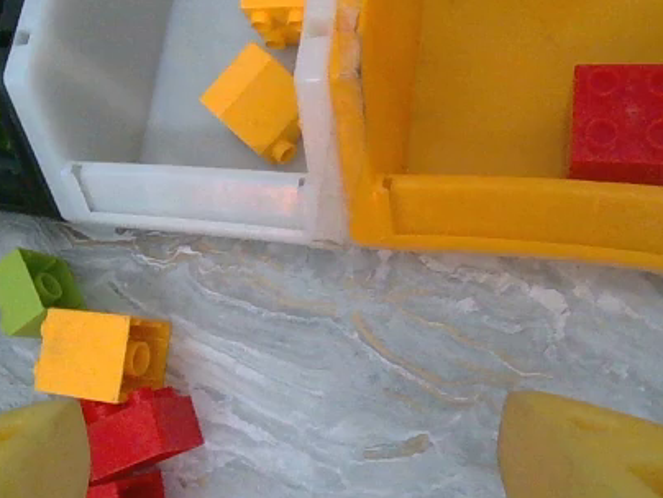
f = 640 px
Prompt: Will moving the gripper forward by 0.1 m undershoot the white rectangular plastic bin seen at <132, 23> at the fingertips?
Response: Yep

Prompt: Are the robot's fingers to the left of the white rectangular plastic bin seen at <132, 23>?
Response: Nope

Prompt: Which vertical direction in the image leads the gripper toward the white rectangular plastic bin seen at <132, 23>?
Response: Up

